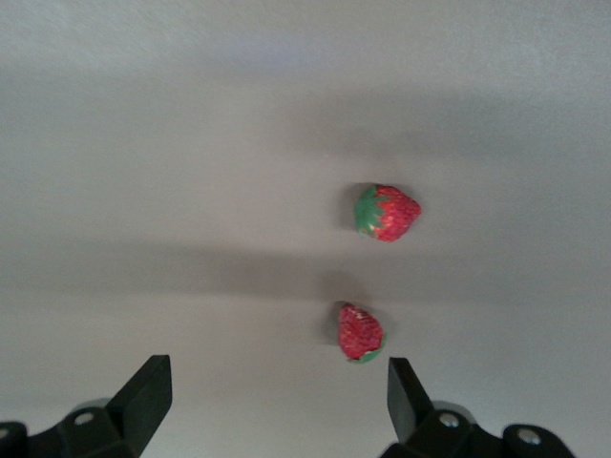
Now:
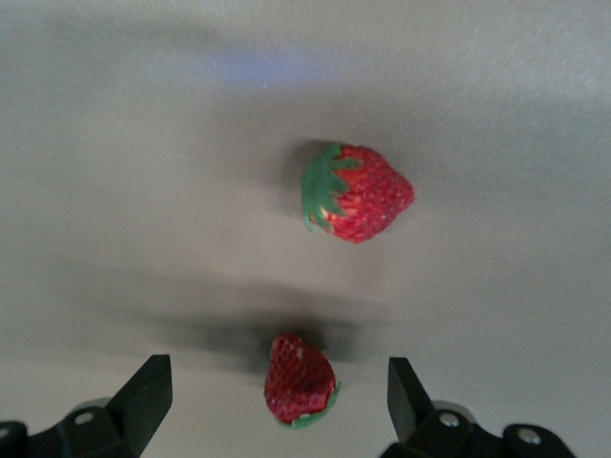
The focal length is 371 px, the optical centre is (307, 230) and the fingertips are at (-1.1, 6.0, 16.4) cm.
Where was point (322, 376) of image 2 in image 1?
[375, 328]
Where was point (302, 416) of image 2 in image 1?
[366, 353]
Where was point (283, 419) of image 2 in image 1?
[353, 356]
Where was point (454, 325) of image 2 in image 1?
[455, 287]
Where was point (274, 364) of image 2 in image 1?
[343, 324]
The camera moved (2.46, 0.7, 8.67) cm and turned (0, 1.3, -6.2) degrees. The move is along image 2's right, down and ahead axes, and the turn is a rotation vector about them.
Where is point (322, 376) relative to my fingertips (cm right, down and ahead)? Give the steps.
Same point in image 1: (375, 328)
Lens distortion: small
Without the rotation = (375, 328) rotated by (0, -1.3, 6.2) degrees = (355, 334)
Parallax in y = 334 − 376 = -42 px
Pixels from centre = 334 − 230 = 104 px
Depth = (focal length × move down − pixels from centre × move ahead) / parallax = (371 × 0.7 − 104 × 8.67) / (-42) = (259.7 − 901.68) / (-42) = -641.98 / (-42) = 15.3 cm
Right of the camera = (x − centre x) × depth / focal length = (322 − 307) × 15.3 / 371 = 0.6 cm
Down from the camera = (y − centre y) × depth / focal length = (376 − 230) × 15.3 / 371 = 6.0 cm
Offset = (right, down, depth) − fingertips = (0.6, 6.0, 15.3) − (-1.1, 6.0, 16.4) = (1.7, 0.0, -1.1) cm
Would closing now pinch that exact spot? yes
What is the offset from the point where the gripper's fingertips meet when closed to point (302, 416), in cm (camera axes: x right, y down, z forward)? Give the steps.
Same point in image 1: (366, 353)
Lens distortion: small
Without the rotation = (366, 353) rotated by (0, -1.3, 6.2) degrees = (344, 358)
Parallax in y = 358 − 416 = -58 px
Pixels from centre = 358 − 230 = 128 px
Depth = (focal length × move down − pixels from centre × move ahead) / parallax = (371 × 0.7 − 128 × 8.67) / (-58) = (259.7 − 1109.76) / (-58) = -850.06 / (-58) = 14.7 cm
Right of the camera = (x − centre x) × depth / focal length = (302 − 307) × 14.7 / 371 = -0.2 cm
Down from the camera = (y − centre y) × depth / focal length = (416 − 230) × 14.7 / 371 = 7.4 cm
Offset = (right, down, depth) − fingertips = (-0.2, 7.4, 14.7) − (-1.1, 6.0, 16.4) = (0.9, 1.4, -1.7) cm
Would closing now pinch that exact spot? maybe
